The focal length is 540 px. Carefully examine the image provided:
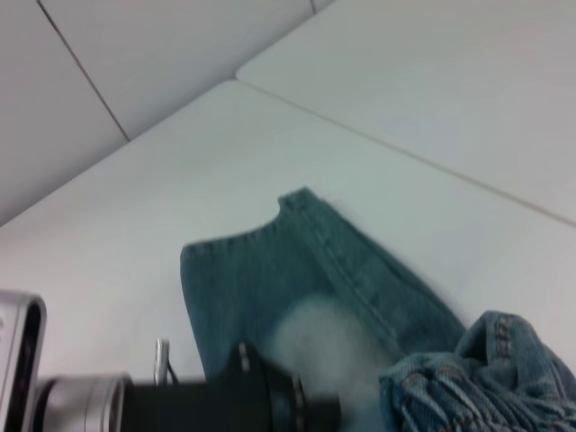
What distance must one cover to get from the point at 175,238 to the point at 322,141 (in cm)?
21.8

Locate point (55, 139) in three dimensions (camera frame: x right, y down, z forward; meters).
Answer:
(-0.344, -0.113, 0.794)

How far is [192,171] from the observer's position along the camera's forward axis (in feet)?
2.442

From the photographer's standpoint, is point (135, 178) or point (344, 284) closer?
point (344, 284)

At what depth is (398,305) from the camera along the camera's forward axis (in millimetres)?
454

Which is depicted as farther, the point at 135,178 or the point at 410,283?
the point at 135,178

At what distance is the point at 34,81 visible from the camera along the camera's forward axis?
74.0 cm

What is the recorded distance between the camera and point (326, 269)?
51.8 centimetres

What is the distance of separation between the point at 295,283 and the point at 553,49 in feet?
1.400

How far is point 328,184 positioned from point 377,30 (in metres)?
0.355

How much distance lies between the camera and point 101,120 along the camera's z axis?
0.821m

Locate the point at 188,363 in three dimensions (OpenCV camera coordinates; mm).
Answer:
(-97, 134, 503)

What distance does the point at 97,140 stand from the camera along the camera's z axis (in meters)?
0.832

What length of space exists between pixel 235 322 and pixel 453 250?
210 mm

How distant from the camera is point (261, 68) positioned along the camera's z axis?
0.902m

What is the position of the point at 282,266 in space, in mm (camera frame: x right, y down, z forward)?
(-12, 50, 543)

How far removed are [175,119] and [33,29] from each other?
0.773ft

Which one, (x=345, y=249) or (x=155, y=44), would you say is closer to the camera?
(x=345, y=249)

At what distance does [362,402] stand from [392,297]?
94 millimetres

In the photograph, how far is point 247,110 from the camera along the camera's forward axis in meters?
0.817

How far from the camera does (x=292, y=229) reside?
1.899 ft
